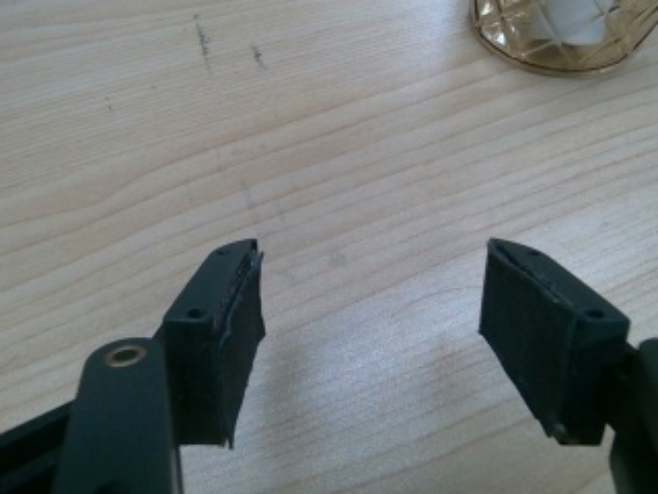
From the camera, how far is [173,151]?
16.7 cm

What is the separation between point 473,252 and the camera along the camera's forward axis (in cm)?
14.1

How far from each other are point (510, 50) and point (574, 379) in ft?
0.495

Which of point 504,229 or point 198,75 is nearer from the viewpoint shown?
point 504,229

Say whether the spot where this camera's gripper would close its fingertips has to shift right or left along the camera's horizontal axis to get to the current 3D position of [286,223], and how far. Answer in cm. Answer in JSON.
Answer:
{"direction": "left", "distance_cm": 2.3}

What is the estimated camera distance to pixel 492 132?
163mm

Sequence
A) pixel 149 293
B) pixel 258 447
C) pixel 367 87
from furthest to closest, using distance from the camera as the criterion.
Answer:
1. pixel 367 87
2. pixel 149 293
3. pixel 258 447

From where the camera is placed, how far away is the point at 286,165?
16.1cm

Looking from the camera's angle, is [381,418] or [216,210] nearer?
[381,418]

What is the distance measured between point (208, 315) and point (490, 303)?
0.201 ft

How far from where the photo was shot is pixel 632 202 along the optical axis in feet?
0.479

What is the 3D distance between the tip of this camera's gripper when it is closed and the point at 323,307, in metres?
0.030

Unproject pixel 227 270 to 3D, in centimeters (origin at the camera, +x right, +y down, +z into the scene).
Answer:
(-1.9, 0.5, 8.5)

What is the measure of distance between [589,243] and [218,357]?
122 mm

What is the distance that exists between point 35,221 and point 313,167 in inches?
3.91

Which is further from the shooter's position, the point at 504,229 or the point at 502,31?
the point at 502,31

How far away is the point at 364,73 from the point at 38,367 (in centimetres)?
15.5

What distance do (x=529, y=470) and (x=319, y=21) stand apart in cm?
18.6

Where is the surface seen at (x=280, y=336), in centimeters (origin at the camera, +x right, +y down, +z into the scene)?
(-1.4, 2.6, 13.1)

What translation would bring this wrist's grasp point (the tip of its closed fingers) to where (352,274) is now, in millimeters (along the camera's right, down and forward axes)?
(-2, 7, 28)

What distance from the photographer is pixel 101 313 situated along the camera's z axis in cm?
13.8

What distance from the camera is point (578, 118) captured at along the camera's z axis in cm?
16.4

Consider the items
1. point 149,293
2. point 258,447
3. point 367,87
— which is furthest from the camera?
point 367,87

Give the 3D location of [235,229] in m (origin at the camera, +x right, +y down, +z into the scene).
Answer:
(-0.031, -0.006, 0.149)

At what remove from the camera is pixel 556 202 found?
0.147 meters

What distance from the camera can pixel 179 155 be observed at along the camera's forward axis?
165 mm

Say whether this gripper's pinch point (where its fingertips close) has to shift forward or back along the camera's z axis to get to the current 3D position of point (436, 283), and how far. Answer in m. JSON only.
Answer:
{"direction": "forward", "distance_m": 0.025}
